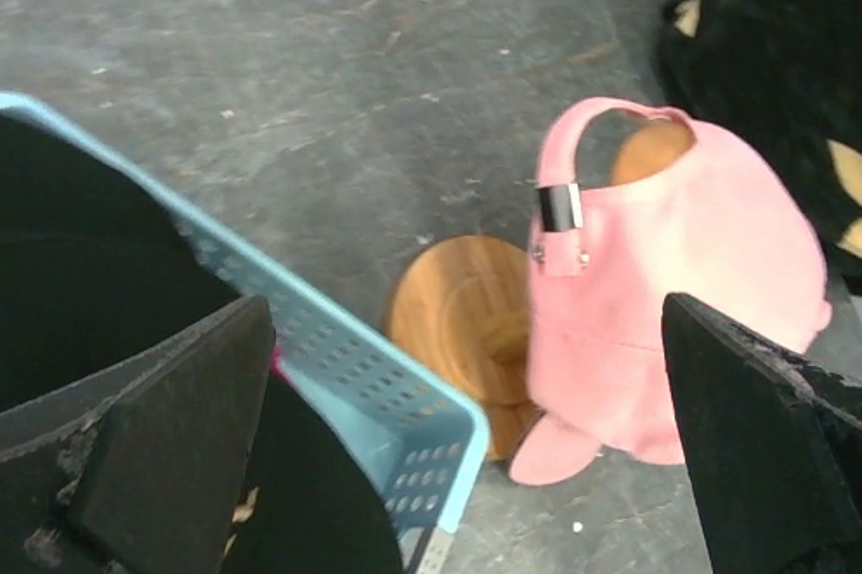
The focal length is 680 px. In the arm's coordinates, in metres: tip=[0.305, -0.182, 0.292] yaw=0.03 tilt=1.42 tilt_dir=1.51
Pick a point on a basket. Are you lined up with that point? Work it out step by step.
Basket: pixel (418, 437)
Spot straight below the gripper: (212, 479)
Gap right in the picture ≈ 0.108 m
Gap up in the picture ≈ 0.027 m
Picture right, in the arm's axes = (cos(yaw), sin(yaw)) = (cos(0.03), sin(0.03)) = (1.000, 0.030)
Picture up, in the arm's axes = (-sin(yaw), cos(yaw)) = (-0.030, 1.000)
Move = gap right * picture right + gap up * picture up = 0.108 * (1.000, 0.030) + 0.027 * (-0.030, 1.000) = (0.107, 0.030) m
Target = tip + move = (0.305, -0.182) + (0.107, 0.030) = (0.412, -0.152) m
Distance to move = sqrt(0.107^2 + 0.030^2) = 0.111 m
Lined up (within 0.02 m)? 0.111 >= 0.02, so no
